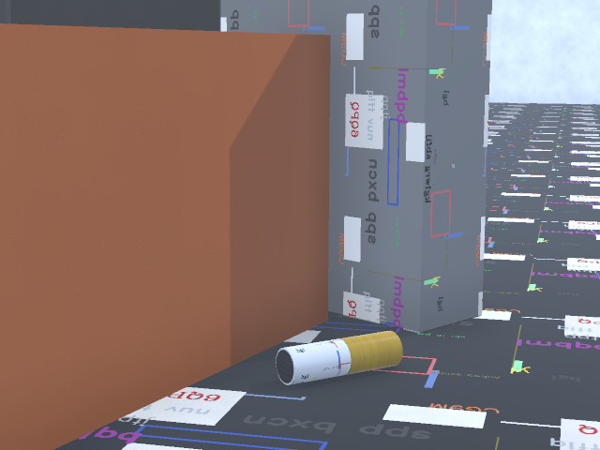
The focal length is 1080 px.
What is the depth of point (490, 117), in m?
2.703
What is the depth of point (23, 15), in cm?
93.8
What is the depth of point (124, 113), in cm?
46.2
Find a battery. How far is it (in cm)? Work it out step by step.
Pixel: (338, 357)
Edges: (336, 339), (342, 374)
Apparent size = √((342 − 336)² + (374 − 339)²) = 36 px
Physical size ≈ 1.8 cm
Depth = focal length × physical size / apparent size = 1080 × 1.8 / 36 = 54.0 cm
